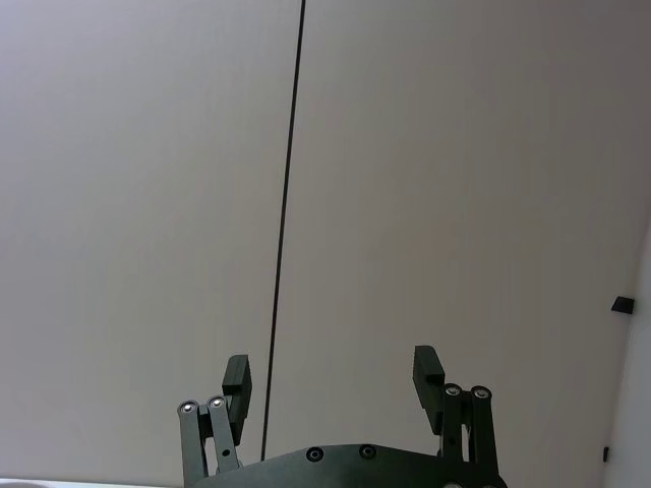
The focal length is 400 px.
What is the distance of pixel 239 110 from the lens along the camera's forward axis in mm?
433

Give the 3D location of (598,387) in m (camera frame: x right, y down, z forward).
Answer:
(0.323, 0.168, 0.465)

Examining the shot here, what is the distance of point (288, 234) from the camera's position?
0.445m

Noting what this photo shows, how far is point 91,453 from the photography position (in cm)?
45.8

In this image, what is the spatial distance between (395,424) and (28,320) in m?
0.433

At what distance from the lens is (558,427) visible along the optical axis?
469mm

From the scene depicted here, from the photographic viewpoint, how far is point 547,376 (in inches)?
18.25

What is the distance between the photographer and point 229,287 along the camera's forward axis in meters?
0.448

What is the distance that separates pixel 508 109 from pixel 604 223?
170mm

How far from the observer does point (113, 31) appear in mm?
421

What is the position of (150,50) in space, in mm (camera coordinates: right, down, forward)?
(-184, -208, 424)

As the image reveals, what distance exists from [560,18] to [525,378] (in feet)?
1.320

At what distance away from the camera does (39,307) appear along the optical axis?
0.444 m

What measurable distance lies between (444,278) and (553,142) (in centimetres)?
19.2

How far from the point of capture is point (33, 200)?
0.434 meters

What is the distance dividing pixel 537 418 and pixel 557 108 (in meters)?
0.357

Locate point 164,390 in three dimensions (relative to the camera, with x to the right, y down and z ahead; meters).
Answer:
(-0.181, 0.168, 0.455)

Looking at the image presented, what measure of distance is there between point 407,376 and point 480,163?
0.837ft
